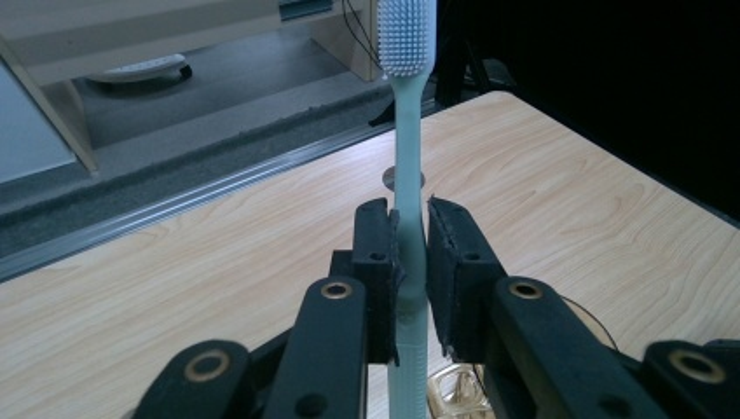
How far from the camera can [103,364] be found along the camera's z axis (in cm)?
29.8

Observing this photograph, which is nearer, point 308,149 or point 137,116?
point 308,149

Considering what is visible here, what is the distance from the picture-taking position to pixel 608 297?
1.105 ft

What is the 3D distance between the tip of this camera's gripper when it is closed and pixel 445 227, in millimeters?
25

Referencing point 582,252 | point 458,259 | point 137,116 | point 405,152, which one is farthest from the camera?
point 137,116

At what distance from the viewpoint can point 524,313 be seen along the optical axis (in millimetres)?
65

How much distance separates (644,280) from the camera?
1.145ft

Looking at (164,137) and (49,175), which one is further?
(164,137)

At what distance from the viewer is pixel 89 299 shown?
336 millimetres

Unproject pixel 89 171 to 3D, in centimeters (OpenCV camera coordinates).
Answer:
(-99.0, -13.4, 132.7)

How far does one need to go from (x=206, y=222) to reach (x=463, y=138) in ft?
1.07

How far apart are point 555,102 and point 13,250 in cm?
185.4

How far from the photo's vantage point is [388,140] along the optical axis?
49.5 centimetres

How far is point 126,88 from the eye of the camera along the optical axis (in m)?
1.75

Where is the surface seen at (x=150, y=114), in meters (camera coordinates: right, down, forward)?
(-0.937, -0.408, 1.608)

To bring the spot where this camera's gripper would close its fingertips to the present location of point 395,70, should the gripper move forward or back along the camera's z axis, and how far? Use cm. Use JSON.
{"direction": "back", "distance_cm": 1.9}

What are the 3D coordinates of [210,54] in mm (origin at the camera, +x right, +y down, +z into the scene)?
(-836, -809, 1968)

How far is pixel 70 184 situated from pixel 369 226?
157.8cm

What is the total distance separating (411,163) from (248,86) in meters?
1.85

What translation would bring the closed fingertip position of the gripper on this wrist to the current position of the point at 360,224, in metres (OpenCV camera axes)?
(-0.012, -0.004, -0.020)

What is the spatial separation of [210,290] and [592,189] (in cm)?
42.1

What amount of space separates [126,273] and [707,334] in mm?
514

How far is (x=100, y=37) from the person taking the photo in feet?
3.75

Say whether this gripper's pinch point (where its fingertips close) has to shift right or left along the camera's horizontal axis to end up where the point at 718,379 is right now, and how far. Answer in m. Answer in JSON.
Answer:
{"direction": "right", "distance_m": 0.039}

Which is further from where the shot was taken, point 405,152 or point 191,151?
point 191,151

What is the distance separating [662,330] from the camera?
0.32 metres

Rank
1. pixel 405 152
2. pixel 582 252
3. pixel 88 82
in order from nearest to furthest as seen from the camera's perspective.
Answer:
1. pixel 405 152
2. pixel 582 252
3. pixel 88 82
